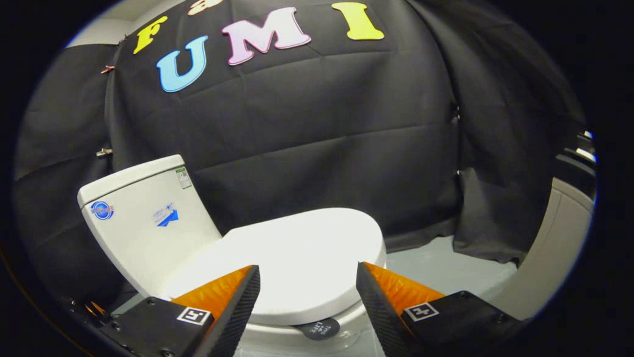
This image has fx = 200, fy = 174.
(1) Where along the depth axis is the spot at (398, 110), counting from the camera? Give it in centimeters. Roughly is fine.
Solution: The camera is 70 centimeters from the spot at (398, 110).
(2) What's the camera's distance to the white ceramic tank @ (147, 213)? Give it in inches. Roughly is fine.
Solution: 14 inches, roughly.
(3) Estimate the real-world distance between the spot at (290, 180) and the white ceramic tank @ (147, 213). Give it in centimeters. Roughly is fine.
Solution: They're about 54 centimeters apart.
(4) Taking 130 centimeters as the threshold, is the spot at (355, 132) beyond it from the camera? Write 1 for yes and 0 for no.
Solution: 0
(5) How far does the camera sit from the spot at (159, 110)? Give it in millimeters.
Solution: 709 millimeters.
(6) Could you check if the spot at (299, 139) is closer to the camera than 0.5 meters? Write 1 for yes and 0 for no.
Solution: 0
